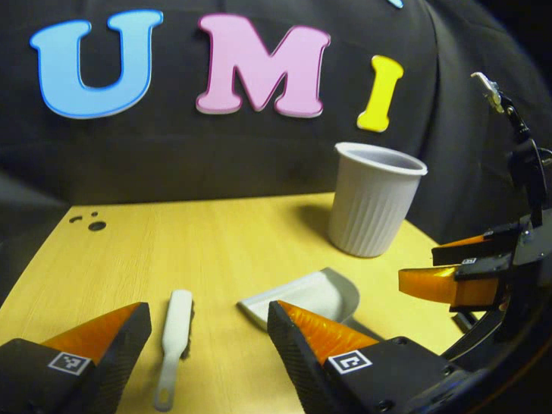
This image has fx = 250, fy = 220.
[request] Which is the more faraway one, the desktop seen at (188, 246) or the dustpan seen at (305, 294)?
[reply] desktop
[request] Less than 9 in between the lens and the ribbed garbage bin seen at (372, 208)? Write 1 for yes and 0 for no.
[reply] 0
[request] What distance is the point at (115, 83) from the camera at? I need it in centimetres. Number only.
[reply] 39.7
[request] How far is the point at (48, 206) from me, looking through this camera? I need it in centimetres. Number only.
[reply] 51.4
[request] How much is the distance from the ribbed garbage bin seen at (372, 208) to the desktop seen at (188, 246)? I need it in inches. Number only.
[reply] 17.5
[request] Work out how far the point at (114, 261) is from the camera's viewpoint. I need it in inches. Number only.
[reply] 17.7
